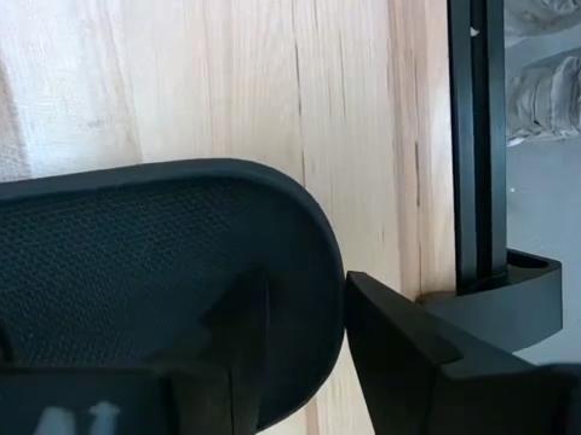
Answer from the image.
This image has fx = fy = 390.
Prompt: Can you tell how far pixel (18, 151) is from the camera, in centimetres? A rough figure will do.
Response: Around 9 centimetres.

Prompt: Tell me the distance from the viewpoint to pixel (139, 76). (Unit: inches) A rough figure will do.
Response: 4 inches from the camera.

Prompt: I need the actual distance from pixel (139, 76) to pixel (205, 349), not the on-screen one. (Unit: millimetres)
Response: I get 73 millimetres.

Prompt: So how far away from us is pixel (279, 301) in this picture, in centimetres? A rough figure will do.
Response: Approximately 11 centimetres.

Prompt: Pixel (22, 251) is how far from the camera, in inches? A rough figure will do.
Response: I'd say 3 inches.

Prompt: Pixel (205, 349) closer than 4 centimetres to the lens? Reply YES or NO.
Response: NO

